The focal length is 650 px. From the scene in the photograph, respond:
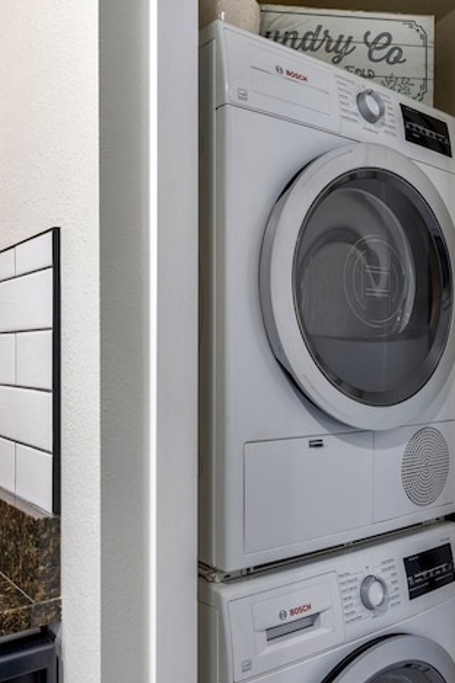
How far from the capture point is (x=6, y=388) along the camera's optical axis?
116 centimetres

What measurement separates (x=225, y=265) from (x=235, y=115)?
0.22 metres

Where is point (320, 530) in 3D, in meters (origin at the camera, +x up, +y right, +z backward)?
(-0.33, 0.16, -1.08)

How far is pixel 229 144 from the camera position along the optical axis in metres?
1.00

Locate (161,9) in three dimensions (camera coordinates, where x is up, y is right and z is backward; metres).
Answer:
(0.42, -0.08, -0.89)

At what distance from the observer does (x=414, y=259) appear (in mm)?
1263

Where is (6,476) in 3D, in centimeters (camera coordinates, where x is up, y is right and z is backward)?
(-23, -36, -115)

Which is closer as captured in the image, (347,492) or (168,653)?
(168,653)

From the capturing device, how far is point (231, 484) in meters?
0.98

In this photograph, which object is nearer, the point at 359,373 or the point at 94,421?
the point at 94,421

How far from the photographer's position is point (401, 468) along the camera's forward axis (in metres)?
1.23

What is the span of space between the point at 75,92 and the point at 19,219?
278mm

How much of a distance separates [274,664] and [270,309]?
552 mm

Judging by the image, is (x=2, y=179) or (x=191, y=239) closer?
(x=191, y=239)

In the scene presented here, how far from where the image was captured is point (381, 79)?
58.3 inches

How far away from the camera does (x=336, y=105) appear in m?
1.14

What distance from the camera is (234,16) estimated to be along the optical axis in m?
1.14

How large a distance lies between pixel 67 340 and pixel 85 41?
0.39 m

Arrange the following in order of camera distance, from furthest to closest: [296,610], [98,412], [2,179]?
[2,179], [296,610], [98,412]

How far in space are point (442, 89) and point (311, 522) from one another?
44.5 inches

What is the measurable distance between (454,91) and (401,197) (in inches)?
19.0

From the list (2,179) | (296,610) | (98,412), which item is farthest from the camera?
(2,179)

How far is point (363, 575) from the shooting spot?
3.67 ft
